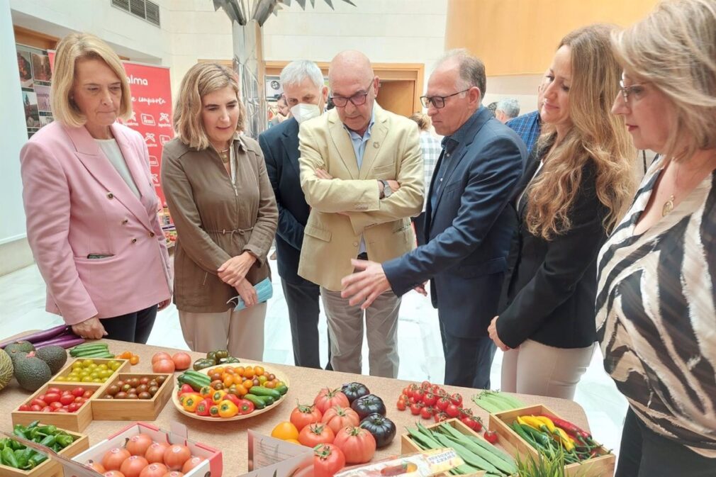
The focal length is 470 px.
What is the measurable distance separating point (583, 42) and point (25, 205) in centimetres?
195

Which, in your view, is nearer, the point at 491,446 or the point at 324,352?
the point at 491,446

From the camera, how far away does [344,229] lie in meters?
2.17

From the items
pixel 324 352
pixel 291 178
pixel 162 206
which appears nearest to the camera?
pixel 291 178

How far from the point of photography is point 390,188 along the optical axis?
209 centimetres

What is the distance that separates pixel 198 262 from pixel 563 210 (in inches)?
57.7

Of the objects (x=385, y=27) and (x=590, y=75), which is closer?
(x=590, y=75)

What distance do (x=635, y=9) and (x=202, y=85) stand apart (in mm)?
2780

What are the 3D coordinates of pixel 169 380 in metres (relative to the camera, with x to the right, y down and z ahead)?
(-0.62, 0.47, 1.54)

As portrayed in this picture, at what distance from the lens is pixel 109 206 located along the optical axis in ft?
5.98

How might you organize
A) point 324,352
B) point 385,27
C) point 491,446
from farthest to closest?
1. point 385,27
2. point 324,352
3. point 491,446

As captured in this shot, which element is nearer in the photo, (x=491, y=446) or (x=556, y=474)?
(x=556, y=474)

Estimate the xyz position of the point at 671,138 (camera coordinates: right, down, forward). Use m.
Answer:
(0.58, -0.19, 0.87)

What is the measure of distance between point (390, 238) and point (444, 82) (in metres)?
0.73

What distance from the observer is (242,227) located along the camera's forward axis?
2119mm

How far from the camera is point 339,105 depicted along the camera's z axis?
207 centimetres

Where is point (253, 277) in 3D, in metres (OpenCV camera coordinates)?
(-0.48, 0.18, 2.16)

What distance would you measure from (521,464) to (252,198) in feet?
4.93

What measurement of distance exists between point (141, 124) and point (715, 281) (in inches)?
194

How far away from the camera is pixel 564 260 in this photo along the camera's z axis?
145 cm

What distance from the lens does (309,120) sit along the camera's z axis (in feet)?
7.35

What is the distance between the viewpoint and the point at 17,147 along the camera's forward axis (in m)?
5.08

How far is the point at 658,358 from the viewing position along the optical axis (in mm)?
884
